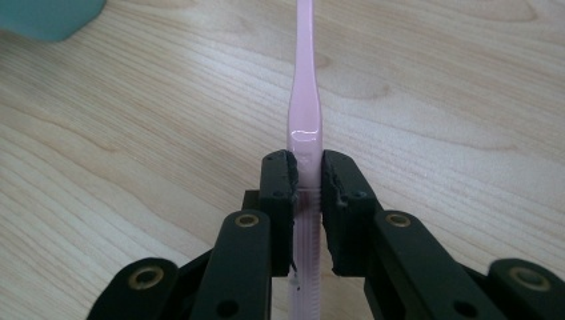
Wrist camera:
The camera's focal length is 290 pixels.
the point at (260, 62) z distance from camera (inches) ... 6.1
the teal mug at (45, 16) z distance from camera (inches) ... 6.0
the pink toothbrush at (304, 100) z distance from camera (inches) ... 3.8
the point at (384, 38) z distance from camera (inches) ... 5.8
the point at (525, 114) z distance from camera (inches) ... 5.4
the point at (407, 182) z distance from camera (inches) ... 5.6
